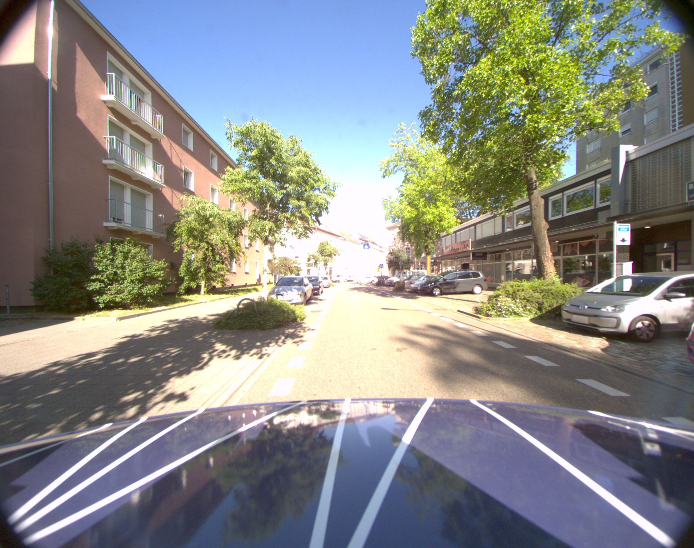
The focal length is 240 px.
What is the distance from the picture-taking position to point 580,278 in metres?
14.4

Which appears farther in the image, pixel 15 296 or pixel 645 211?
pixel 645 211

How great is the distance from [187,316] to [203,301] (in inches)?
162

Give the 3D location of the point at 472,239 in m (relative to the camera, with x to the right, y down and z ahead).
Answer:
(13.66, -4.11, 26.77)

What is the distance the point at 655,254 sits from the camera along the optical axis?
12.0 m

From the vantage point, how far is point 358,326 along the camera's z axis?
7.75 meters

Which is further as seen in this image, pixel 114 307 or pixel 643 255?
pixel 643 255

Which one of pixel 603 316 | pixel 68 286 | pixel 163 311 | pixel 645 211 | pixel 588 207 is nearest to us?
pixel 603 316

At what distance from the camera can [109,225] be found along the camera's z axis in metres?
10.7

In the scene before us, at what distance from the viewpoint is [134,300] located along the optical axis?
366 inches

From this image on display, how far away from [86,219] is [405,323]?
530 inches

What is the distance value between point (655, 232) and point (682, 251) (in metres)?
2.29

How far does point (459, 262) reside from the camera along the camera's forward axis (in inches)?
1175

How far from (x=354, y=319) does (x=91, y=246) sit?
1148 cm

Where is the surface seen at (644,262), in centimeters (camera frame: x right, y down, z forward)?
(1443, -68, 1189)

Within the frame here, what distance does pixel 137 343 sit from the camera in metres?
5.92

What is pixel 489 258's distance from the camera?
23656 mm

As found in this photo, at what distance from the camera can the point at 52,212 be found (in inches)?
351

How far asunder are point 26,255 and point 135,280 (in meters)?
3.33

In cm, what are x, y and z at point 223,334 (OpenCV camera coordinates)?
(-348, 159, 679)

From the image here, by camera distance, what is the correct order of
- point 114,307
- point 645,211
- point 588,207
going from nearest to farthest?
point 114,307 < point 645,211 < point 588,207

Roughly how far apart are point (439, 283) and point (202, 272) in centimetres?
1513
